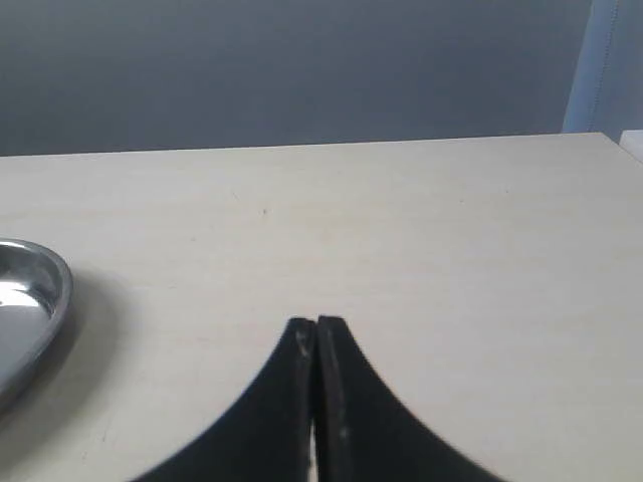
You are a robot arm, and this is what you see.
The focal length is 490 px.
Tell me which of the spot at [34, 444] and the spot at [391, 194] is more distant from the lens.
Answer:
spot at [391, 194]
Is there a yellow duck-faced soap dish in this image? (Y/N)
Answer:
N
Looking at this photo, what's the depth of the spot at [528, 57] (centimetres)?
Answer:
83.3
